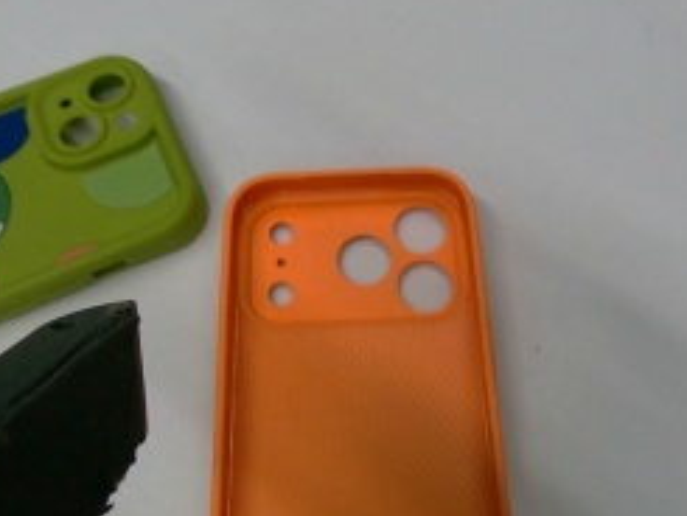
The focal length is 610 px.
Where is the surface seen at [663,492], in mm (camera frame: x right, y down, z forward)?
(84, 62, 153)

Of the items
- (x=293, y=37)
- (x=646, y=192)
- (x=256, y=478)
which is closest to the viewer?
(x=256, y=478)

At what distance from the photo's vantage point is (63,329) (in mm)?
85

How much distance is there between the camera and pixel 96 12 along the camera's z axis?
0.238m

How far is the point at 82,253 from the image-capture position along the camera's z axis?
0.182 m

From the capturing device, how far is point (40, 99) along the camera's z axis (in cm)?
20.6

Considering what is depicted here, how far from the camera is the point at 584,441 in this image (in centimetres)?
16.1

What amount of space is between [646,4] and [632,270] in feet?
0.365

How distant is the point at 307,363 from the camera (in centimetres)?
17.5

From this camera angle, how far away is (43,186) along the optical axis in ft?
0.635

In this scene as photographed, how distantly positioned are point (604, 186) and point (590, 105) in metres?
0.032

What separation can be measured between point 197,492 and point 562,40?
0.193m

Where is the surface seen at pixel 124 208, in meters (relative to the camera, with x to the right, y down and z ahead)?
(-0.066, -0.015, 0.188)

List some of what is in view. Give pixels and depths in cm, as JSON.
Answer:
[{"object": "orange soft-plastic phone case", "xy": [363, 413], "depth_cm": 16.7}]

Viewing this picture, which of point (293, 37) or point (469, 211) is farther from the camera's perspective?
point (293, 37)

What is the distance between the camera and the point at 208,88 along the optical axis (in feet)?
0.721

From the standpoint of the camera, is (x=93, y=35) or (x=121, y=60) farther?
(x=93, y=35)

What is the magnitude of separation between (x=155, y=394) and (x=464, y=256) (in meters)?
0.098
